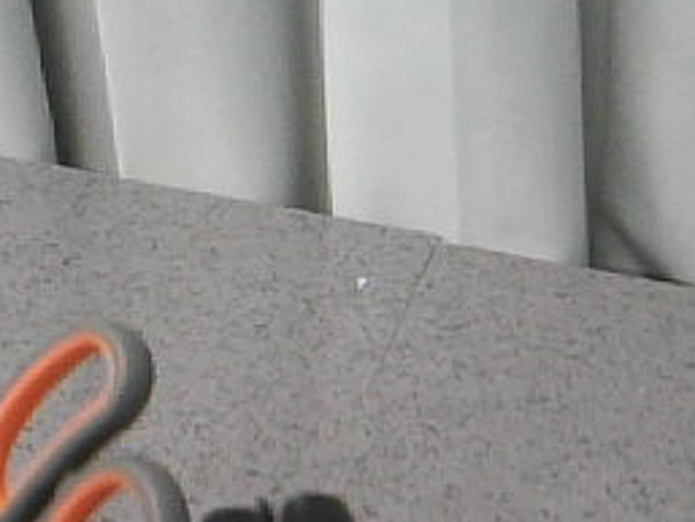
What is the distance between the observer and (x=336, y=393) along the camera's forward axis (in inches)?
22.13

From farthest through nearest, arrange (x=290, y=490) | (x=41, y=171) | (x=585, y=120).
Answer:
(x=41, y=171) > (x=585, y=120) > (x=290, y=490)

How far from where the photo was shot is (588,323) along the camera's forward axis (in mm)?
599

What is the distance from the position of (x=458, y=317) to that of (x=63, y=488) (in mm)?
303

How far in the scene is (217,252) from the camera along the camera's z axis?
643 mm

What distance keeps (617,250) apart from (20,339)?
299 mm

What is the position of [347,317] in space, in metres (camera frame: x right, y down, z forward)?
(0.000, 0.026, 0.603)

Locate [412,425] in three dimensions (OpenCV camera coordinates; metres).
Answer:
(0.026, 0.068, 0.546)

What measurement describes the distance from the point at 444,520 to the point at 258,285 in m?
0.167

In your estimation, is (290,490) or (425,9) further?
(425,9)

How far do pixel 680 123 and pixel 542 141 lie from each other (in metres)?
0.067

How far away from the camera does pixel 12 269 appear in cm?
63.2

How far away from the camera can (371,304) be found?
0.610 m

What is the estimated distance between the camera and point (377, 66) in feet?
2.045

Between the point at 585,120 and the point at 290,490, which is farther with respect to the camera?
the point at 585,120

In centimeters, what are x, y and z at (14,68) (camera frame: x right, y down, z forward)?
(-17.5, -10.1, 69.0)

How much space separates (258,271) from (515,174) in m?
0.130

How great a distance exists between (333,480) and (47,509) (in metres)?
0.206

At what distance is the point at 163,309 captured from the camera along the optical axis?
60.8 cm

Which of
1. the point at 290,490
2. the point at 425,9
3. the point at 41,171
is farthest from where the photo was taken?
the point at 41,171

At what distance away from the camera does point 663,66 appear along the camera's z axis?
61.6 centimetres

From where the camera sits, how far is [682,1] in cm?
59.3
